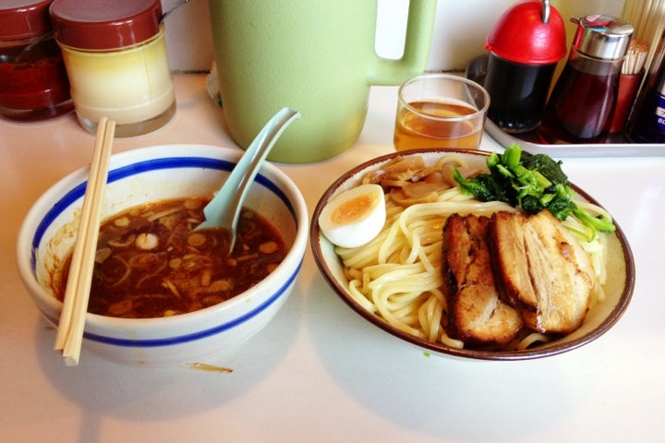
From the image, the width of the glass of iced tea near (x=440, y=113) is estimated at 0.08 metres.
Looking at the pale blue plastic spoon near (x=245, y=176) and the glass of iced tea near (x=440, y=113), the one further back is the glass of iced tea.
